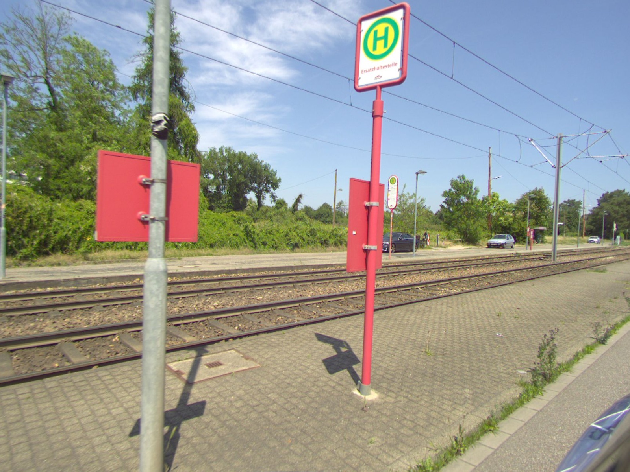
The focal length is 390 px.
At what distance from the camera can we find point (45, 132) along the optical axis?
860 inches

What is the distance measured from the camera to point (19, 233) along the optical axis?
14072mm

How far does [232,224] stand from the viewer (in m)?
24.5

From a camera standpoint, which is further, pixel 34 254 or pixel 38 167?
pixel 38 167

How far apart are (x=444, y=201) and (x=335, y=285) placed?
36.8 m

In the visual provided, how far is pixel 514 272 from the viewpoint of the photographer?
52.8 ft

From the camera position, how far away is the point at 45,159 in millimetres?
21618

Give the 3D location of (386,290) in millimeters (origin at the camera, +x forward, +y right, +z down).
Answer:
(10212, 1821, 1349)

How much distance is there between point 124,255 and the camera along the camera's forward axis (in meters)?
16.3

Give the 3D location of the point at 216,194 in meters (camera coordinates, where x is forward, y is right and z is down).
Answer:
(72.12, -18.55, -7.42)

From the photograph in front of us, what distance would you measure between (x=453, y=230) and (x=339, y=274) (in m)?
31.8

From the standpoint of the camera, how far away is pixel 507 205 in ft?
156

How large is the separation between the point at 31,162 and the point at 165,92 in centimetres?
2500

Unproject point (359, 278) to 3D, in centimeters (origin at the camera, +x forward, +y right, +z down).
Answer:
(1260, 141, 129)

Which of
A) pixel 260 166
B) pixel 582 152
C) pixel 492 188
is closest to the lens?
pixel 582 152

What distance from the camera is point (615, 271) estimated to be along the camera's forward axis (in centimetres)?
1519

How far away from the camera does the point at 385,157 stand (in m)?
3.32

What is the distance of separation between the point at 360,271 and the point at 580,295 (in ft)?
22.9

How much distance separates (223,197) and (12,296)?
65956mm

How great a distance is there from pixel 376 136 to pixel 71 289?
7754 mm

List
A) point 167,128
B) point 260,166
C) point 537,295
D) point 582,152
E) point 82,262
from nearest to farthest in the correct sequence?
point 167,128 → point 537,295 → point 82,262 → point 582,152 → point 260,166
